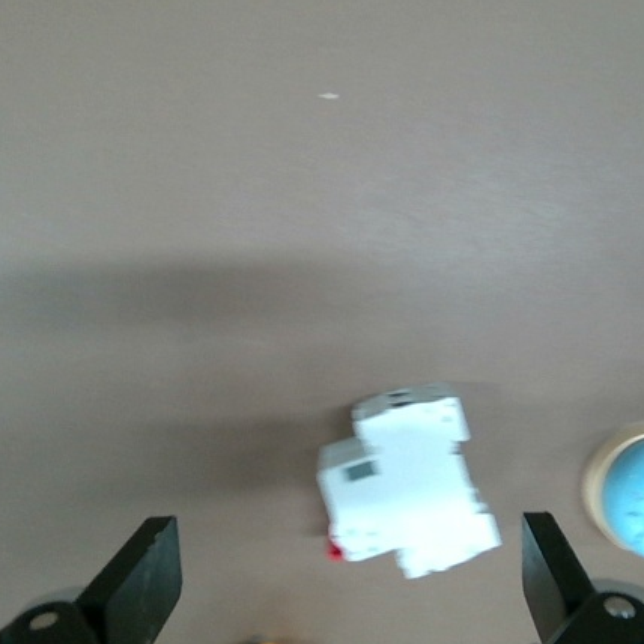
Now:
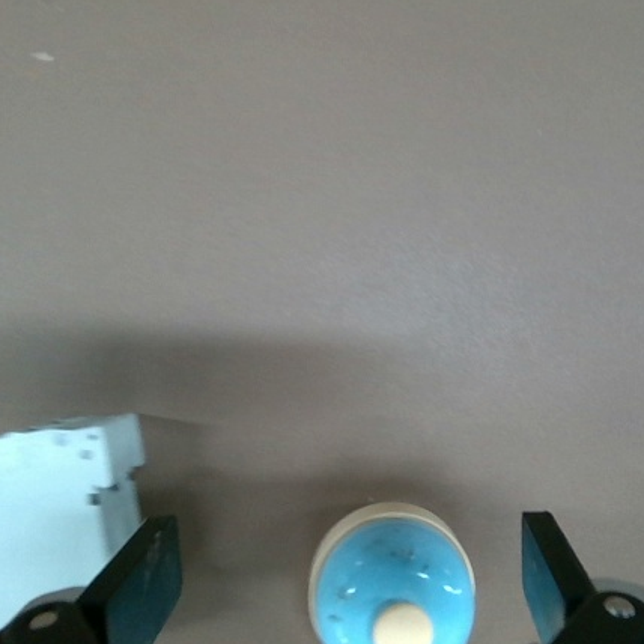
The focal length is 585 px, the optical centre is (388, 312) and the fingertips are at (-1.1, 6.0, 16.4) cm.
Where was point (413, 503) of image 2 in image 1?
out of view
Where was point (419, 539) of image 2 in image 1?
out of view
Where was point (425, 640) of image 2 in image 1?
out of view
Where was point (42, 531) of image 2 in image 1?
[423, 477]
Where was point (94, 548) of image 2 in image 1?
[461, 484]
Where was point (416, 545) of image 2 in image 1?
out of view
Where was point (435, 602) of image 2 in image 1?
out of view
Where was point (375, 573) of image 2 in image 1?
out of view
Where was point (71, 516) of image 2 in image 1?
[442, 464]
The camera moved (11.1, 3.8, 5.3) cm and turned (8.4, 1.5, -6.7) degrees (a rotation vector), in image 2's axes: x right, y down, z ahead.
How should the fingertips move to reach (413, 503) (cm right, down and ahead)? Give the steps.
Match in image 1: out of view, so can't triangulate
Estimated depth ≈ 23.5 cm
Right of the camera = (x - centre x) * depth / focal length = (413 - 388) * 23.5 / 585 = 1.0 cm
Down from the camera = (y - centre y) * depth / focal length = (503 - 312) * 23.5 / 585 = 7.7 cm
From the fingertips = (right, down, depth) - fingertips = (1.0, 7.7, 23.5) - (-1.1, 6.0, 16.4) = (2.1, 1.7, 7.1) cm
Is that point where the fingertips would close? no
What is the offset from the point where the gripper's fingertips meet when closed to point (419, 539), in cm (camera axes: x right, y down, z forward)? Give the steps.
Match in image 1: out of view, so can't triangulate
Estimated depth ≈ 21.0 cm
Right of the camera = (x - centre x) * depth / focal length = (419 - 388) * 21.0 / 585 = 1.1 cm
Down from the camera = (y - centre y) * depth / focal length = (539 - 312) * 21.0 / 585 = 8.1 cm
From the fingertips = (right, down, depth) - fingertips = (1.1, 8.1, 21.0) - (-1.1, 6.0, 16.4) = (2.2, 2.1, 4.6) cm
Is that point where the fingertips would close? no
